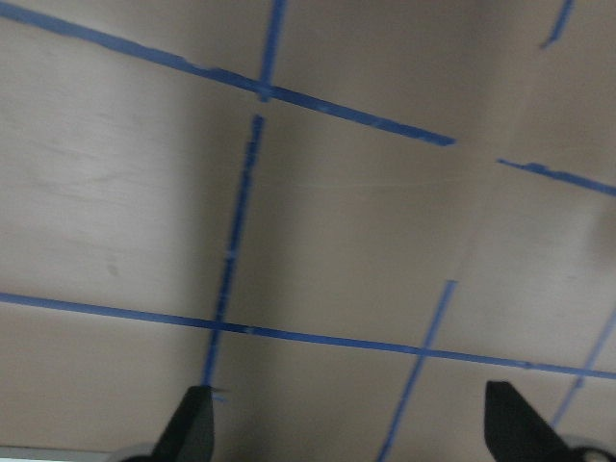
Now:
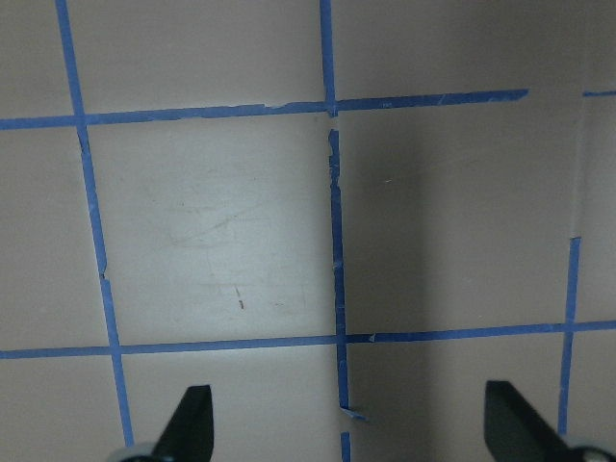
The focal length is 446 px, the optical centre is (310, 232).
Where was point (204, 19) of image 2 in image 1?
out of view
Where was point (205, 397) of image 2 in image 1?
on the gripper
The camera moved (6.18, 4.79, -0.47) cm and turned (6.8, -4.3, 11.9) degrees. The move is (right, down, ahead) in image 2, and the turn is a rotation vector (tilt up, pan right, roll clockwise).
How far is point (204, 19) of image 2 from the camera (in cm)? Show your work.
Match in image 1: out of view, so can't triangulate
Depth ~ 40.7 cm
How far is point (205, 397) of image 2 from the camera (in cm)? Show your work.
Match in image 1: it moves with the camera, so can't triangulate
Depth ~ 13.8 cm
